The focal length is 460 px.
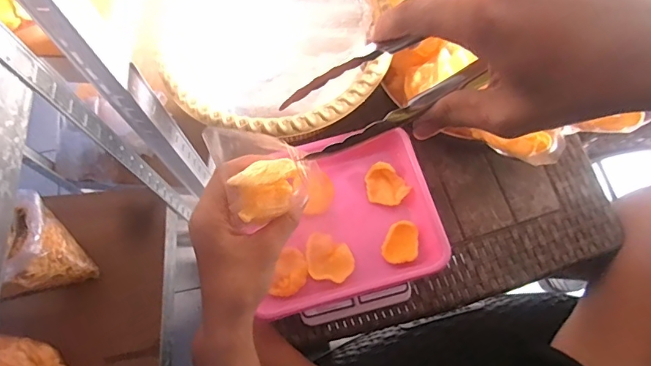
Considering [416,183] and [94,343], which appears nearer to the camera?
[416,183]

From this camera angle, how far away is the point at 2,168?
37.6 cm

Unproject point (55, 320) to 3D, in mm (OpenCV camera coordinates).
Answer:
(-400, 204, 681)

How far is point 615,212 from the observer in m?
0.56

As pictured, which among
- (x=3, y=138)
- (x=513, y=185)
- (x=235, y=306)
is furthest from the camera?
(x=513, y=185)

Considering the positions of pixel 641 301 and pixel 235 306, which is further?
pixel 641 301

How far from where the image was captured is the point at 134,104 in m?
0.56

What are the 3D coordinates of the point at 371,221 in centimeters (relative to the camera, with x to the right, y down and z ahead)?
(5.2, 4.4, 52.5)

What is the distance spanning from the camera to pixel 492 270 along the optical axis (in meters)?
0.54

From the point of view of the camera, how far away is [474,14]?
0.685 ft

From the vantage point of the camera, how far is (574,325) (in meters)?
0.56

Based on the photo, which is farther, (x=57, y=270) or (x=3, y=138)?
(x=57, y=270)

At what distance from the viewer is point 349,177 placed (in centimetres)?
54.5

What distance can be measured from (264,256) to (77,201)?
0.54 meters

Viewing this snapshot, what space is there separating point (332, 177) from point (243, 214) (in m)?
0.22

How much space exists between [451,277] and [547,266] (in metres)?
0.11

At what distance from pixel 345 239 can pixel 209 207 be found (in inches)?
8.04

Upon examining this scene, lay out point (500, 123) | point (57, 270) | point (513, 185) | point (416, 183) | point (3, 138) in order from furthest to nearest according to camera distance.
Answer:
1. point (57, 270)
2. point (513, 185)
3. point (416, 183)
4. point (3, 138)
5. point (500, 123)

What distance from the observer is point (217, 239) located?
347mm

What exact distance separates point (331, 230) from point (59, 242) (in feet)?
1.35

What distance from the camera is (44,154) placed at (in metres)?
0.84

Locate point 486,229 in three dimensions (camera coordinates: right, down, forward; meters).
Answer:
(0.197, 0.057, 0.560)

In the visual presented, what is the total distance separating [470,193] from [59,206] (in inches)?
24.48
